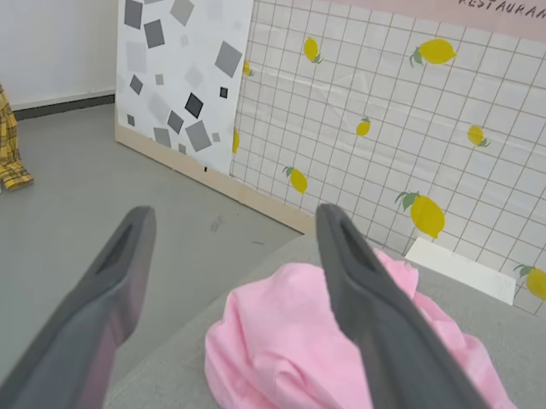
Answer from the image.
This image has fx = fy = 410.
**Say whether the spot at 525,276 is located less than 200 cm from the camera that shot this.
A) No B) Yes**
B)

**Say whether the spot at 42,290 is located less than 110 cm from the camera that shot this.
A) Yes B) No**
A)

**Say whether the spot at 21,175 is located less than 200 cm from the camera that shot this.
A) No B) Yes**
B)

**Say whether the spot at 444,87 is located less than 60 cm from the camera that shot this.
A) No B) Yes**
A)

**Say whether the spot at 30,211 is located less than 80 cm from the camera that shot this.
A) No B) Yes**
A)

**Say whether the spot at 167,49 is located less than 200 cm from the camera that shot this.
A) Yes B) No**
A)

